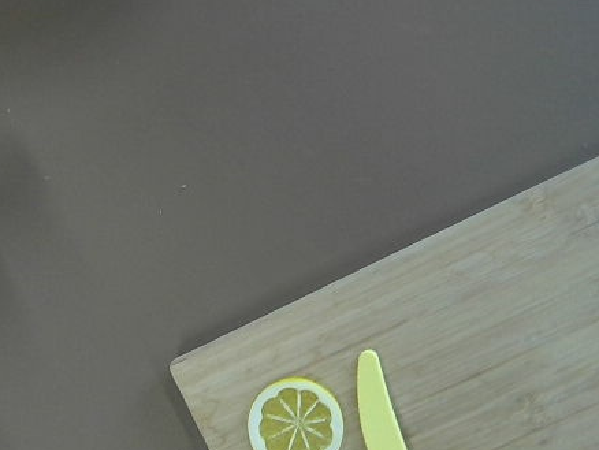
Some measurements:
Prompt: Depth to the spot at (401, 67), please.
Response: 0.410 meters.

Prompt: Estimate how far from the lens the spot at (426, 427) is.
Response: 0.386 meters.

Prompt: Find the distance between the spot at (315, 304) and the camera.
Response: 0.390 meters.

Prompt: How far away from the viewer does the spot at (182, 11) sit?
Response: 0.414 meters.

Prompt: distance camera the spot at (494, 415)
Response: 0.386 meters.

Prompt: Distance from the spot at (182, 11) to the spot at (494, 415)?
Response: 0.318 meters.

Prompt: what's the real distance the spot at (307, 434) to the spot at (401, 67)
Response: 0.235 meters.

